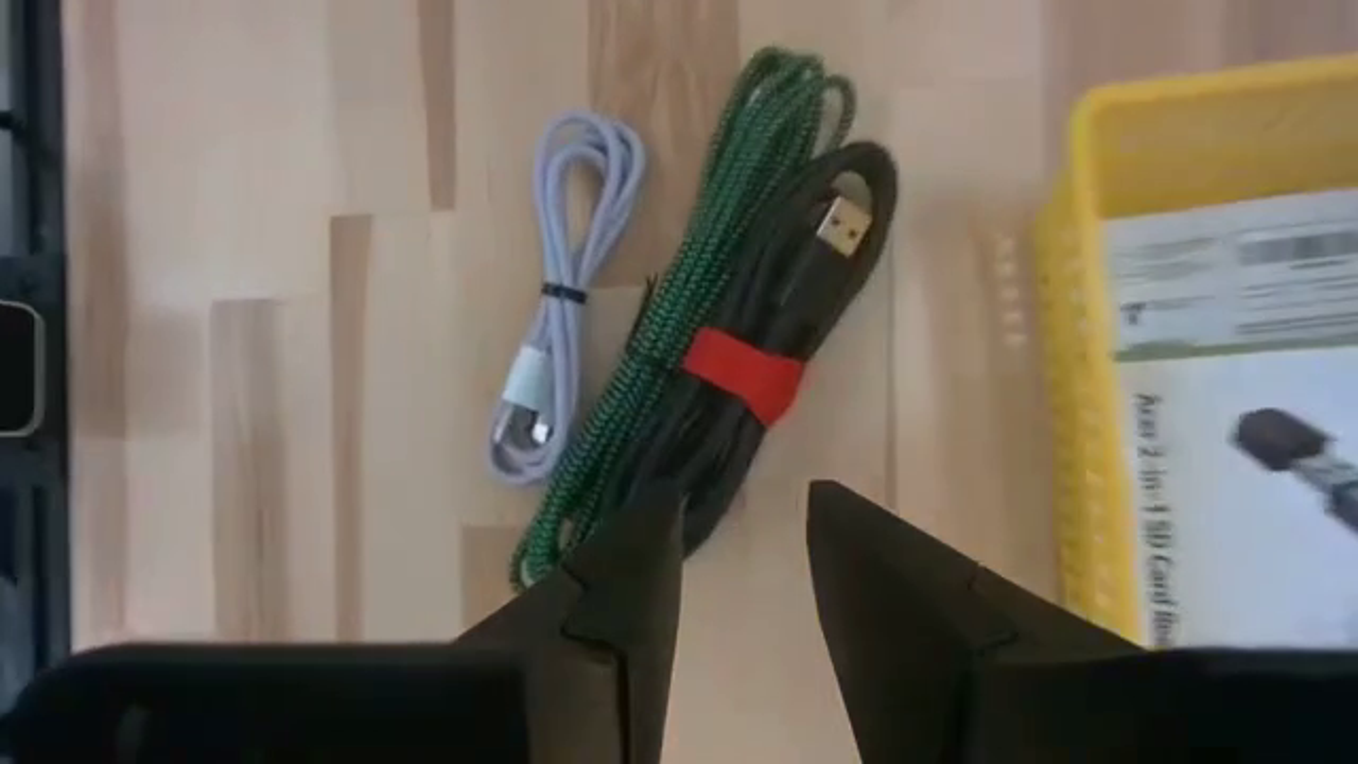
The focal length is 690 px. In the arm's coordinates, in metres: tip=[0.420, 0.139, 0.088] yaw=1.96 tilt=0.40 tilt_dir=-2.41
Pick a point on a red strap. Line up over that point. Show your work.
Red strap: pixel (741, 372)
Spot straight below the gripper: (763, 458)
Gap right in the picture: about -0.005 m
Gap up in the picture: about 0.025 m
Picture right, in the arm's axes = (cos(yaw), sin(yaw)) = (cos(1.96), sin(1.96)) = (-0.379, 0.925)
Picture up, in the arm's axes = (-sin(yaw), cos(yaw)) = (-0.925, -0.379)
Move = gap right * picture right + gap up * picture up = -0.005 * (-0.379, 0.925) + 0.025 * (-0.925, -0.379) = (-0.021, -0.014) m
New position = tip + move = (0.420, 0.139) + (-0.021, -0.014) = (0.399, 0.125) m
Length of the move = sqrt((-0.021)^2 + (-0.014)^2) = 0.025 m
Lined up already (within 0.02 m)? 0.025 >= 0.02, so no
